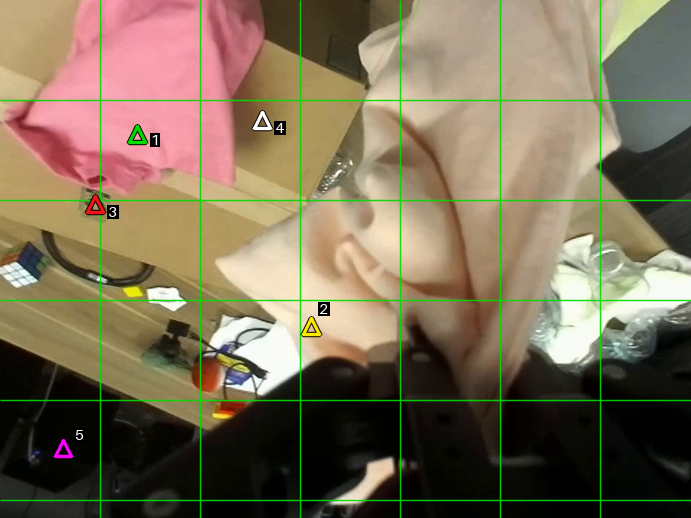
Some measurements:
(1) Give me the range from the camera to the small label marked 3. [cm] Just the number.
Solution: 67
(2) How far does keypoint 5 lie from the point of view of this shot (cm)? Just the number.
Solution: 255
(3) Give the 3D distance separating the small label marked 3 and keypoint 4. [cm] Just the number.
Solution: 25
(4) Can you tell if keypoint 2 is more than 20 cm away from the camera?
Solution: no
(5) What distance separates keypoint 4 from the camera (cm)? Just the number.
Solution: 58
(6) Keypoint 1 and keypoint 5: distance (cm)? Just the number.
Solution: 249
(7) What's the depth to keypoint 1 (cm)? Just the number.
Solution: 55
